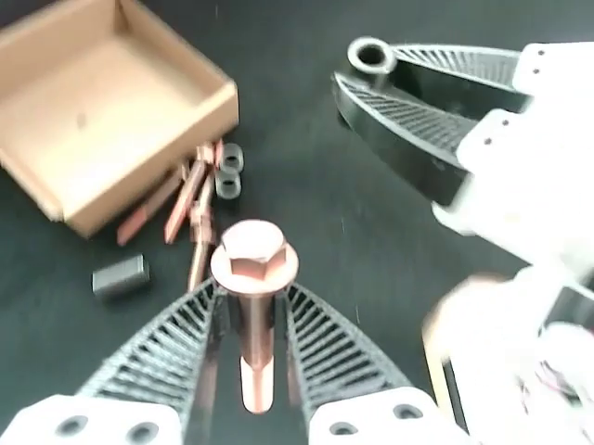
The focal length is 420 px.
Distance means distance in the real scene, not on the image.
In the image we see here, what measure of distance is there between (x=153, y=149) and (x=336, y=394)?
253 mm

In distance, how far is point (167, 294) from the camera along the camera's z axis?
29.1 centimetres

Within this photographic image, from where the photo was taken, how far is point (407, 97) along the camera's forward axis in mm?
178

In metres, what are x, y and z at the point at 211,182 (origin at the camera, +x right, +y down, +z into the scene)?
(-0.059, -0.027, 0.323)

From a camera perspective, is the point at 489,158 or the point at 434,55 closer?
the point at 489,158

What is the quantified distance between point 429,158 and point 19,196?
291mm

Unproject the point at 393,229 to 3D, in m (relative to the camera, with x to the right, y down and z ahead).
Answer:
(0.085, 0.010, 0.341)

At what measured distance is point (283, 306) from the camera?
115 millimetres

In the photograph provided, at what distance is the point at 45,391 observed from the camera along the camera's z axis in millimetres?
252

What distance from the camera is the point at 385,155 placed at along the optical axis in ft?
0.502

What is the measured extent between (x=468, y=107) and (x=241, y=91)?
0.248m

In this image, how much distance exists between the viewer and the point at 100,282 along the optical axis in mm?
279

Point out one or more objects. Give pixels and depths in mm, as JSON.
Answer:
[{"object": "bolt", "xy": [253, 261], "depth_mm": 107}]

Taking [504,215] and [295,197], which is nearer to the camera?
[504,215]

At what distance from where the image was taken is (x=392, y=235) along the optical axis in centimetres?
33.8

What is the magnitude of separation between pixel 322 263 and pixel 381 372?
23.2cm

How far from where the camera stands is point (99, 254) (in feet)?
0.967

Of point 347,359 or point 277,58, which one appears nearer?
point 347,359
